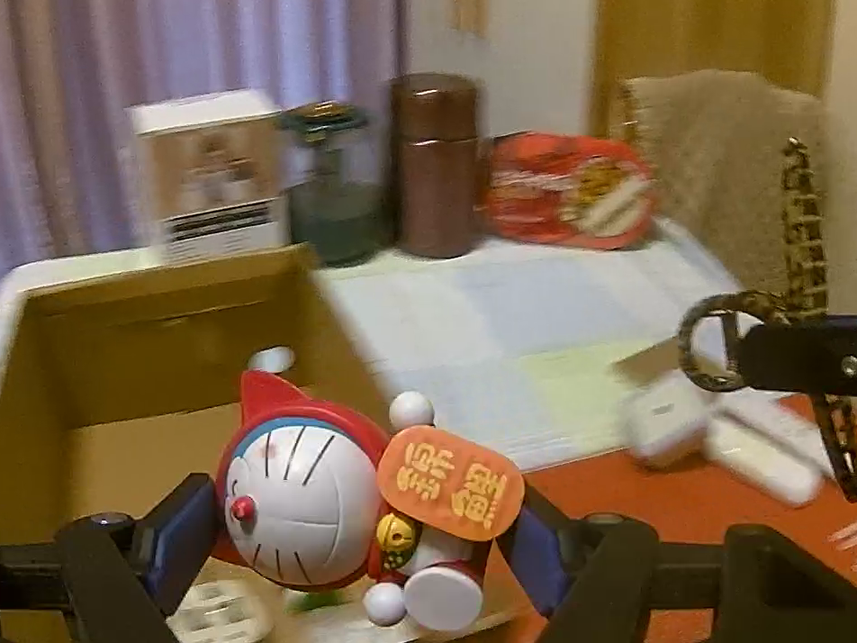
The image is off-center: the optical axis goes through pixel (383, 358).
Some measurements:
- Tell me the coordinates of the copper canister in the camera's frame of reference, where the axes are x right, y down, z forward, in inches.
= (3.3, -7.0, 27.3)
